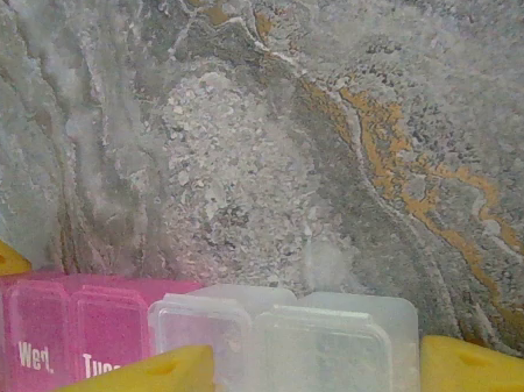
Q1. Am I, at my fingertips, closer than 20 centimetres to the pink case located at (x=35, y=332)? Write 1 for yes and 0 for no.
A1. 1

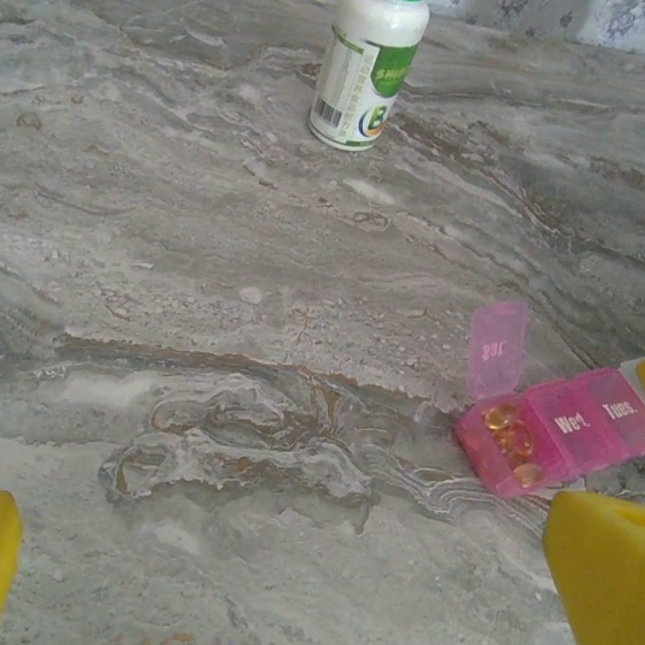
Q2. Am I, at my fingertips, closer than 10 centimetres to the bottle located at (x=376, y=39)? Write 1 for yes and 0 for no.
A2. 0

